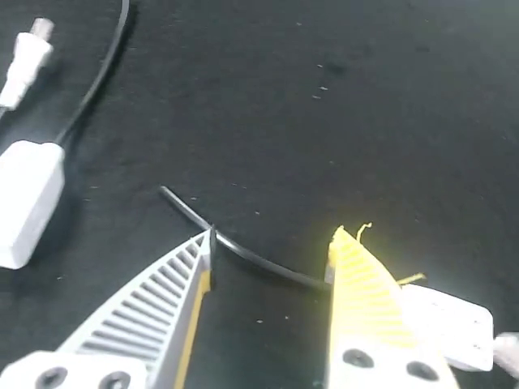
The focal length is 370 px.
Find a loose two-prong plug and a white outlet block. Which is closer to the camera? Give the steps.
Loose two-prong plug: pixel (24, 57), depth ≈ 19.1 cm
White outlet block: pixel (29, 199), depth ≈ 15.0 cm
Depths: 15.0 < 19.1
Closer to the camera: white outlet block
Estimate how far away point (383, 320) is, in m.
0.086
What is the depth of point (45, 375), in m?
0.069
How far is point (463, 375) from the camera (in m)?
0.197
